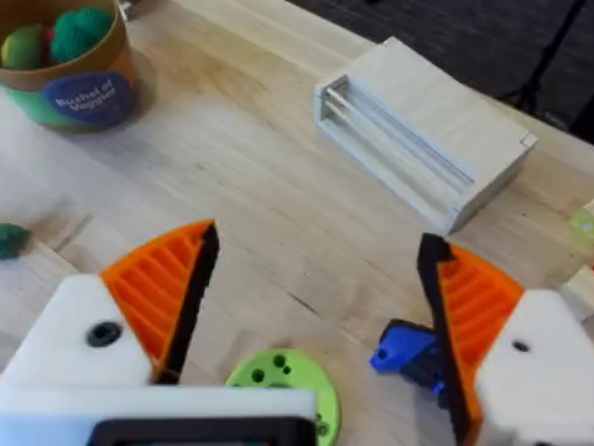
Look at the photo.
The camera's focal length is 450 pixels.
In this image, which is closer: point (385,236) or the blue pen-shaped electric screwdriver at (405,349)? Closer: the blue pen-shaped electric screwdriver at (405,349)
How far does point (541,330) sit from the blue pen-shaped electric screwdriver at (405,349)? Looks like 21.9 centimeters.
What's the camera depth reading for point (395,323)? I'd estimate 35.0 centimeters.
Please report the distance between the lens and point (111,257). 41.2 centimeters or so.
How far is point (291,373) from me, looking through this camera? Point (291,373) sits about 34.2 centimeters away.
